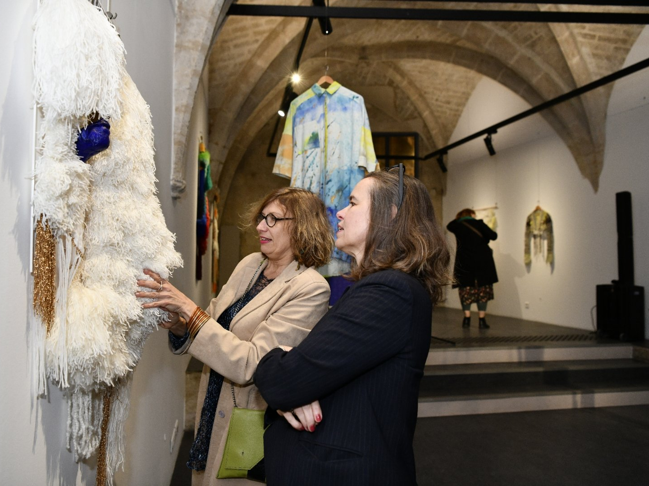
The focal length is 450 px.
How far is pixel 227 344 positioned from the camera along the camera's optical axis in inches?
53.3

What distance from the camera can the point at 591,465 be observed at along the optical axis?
3.38 meters

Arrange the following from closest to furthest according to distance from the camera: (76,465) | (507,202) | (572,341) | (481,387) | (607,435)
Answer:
(76,465)
(607,435)
(481,387)
(572,341)
(507,202)

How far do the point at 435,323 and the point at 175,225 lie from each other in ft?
19.9

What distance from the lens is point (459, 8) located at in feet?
24.0

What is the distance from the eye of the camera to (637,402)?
4.96 meters

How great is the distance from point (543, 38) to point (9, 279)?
26.6 feet

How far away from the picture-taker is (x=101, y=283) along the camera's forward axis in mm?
912

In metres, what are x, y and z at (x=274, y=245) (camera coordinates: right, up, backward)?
(-0.19, -0.01, -1.69)

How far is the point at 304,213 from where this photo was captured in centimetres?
171

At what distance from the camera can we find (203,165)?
4336 mm

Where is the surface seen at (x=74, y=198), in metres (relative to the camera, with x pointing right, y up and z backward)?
(-0.46, 0.08, -0.81)

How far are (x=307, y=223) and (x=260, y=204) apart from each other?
244 millimetres

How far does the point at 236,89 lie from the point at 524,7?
4353 millimetres

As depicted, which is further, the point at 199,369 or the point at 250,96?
the point at 250,96

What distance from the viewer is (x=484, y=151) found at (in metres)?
9.90

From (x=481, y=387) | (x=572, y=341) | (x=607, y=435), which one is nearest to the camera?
(x=607, y=435)

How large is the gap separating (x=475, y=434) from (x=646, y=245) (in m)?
4.03

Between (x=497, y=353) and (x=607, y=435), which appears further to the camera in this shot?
(x=497, y=353)

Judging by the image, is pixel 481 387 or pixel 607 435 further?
pixel 481 387

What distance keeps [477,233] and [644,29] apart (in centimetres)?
345

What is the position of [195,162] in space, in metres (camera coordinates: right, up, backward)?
(-1.13, 0.71, -3.93)

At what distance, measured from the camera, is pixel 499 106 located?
926 cm
